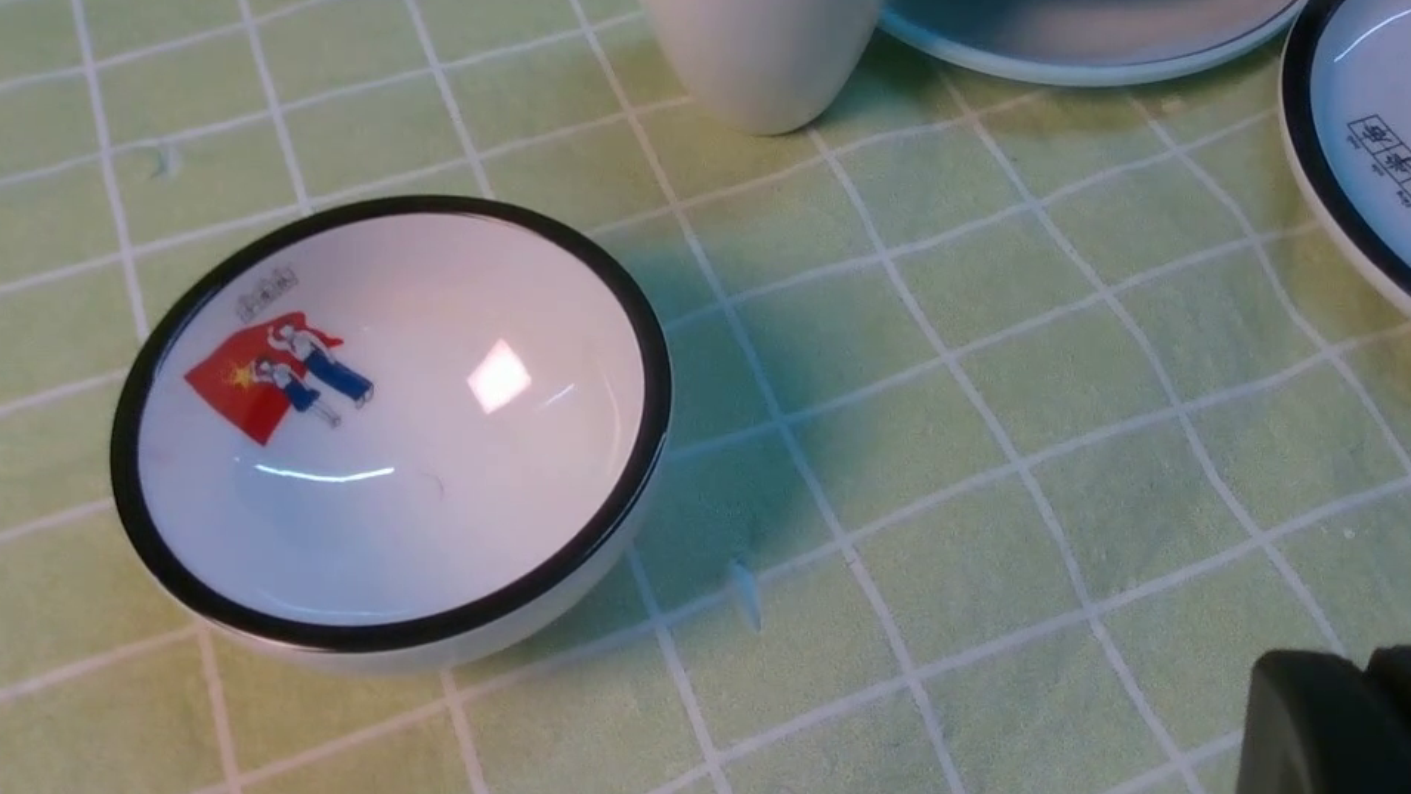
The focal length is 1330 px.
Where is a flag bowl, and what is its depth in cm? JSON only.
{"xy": [390, 426], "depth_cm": 31.8}
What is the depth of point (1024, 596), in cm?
31.1
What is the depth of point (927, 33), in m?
0.388
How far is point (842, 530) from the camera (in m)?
0.319
